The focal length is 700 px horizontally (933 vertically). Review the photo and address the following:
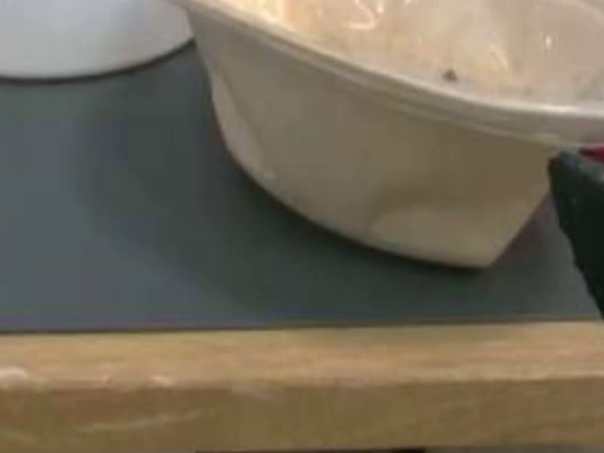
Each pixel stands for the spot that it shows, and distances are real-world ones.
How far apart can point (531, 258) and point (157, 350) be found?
5.53 inches

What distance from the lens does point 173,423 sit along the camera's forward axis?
0.718 ft

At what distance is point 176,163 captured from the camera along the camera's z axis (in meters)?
0.31

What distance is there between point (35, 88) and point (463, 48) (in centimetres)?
21.6

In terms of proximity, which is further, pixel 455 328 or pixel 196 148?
pixel 196 148

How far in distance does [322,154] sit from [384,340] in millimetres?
49

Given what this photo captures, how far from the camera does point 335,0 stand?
33.2 cm

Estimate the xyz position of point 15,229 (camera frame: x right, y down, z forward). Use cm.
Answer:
(-11.2, 0.1, 26.4)

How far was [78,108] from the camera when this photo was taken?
0.34 metres

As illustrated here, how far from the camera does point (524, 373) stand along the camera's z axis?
230mm

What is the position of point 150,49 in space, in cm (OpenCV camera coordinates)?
(-8.5, -7.4, 38.2)

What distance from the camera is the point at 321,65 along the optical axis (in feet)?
0.69

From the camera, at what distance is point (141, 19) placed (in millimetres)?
368

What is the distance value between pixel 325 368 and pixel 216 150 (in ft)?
0.40

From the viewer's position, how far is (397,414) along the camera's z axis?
0.747 ft

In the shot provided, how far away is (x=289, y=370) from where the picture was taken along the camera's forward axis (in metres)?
0.22

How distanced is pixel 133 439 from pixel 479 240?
12.5cm

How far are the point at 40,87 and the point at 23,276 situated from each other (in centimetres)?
14.2

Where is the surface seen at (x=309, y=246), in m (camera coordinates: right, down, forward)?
(0.002, 0.005, 0.271)
